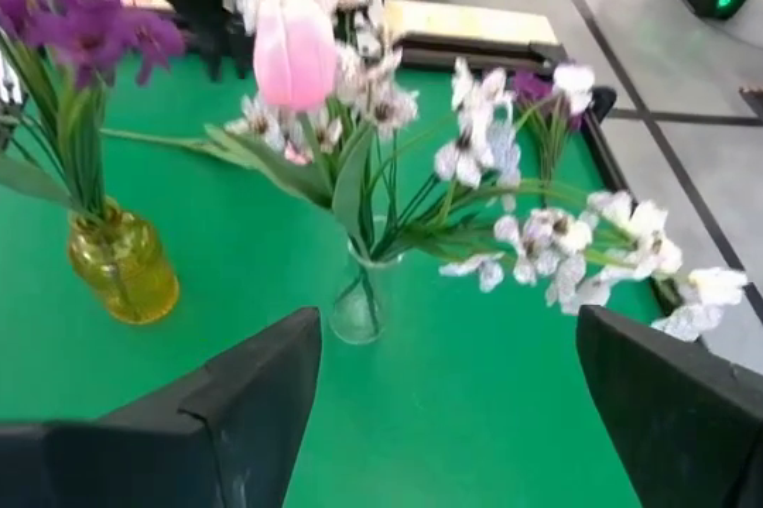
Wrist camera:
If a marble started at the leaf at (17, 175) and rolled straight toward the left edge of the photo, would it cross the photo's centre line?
no
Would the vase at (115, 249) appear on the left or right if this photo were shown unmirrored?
left
